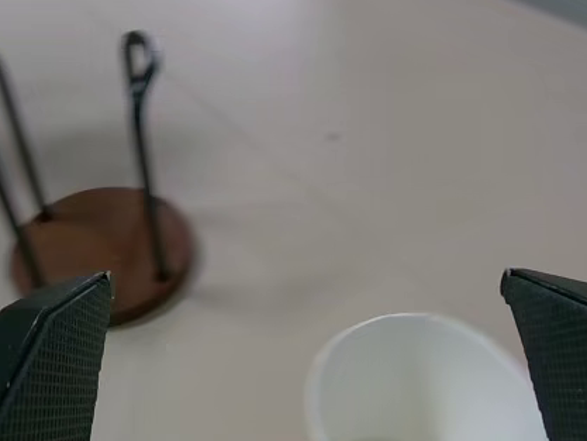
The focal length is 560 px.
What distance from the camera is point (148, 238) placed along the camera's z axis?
1.063ft

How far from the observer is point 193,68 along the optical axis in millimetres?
491

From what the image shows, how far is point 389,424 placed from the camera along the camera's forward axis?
24.0cm

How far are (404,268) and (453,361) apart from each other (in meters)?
0.129

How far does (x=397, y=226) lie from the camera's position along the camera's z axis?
1.176ft

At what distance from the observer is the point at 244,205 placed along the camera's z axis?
364 millimetres

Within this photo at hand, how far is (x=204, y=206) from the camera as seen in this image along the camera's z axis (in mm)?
360

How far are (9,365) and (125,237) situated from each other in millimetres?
268

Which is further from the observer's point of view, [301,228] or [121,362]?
[301,228]

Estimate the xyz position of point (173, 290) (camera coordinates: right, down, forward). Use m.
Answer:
(-0.067, 0.039, 0.307)

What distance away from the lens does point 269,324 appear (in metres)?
0.297

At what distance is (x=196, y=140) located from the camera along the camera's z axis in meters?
0.412

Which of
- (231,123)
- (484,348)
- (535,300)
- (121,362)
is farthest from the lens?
(231,123)

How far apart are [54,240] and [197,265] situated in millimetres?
86

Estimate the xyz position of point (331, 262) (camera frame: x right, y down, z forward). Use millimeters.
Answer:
(22, 25, 332)

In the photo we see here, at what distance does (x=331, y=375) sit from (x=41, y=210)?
8.70 inches

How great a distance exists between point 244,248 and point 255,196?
0.048 metres

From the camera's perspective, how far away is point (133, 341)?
282 mm

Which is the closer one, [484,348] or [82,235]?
[484,348]

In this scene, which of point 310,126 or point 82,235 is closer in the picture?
point 82,235

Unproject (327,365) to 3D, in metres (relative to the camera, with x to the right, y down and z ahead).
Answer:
(0.012, 0.050, 0.193)

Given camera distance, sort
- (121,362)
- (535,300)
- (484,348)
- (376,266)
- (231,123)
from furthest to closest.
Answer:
1. (231,123)
2. (376,266)
3. (121,362)
4. (484,348)
5. (535,300)
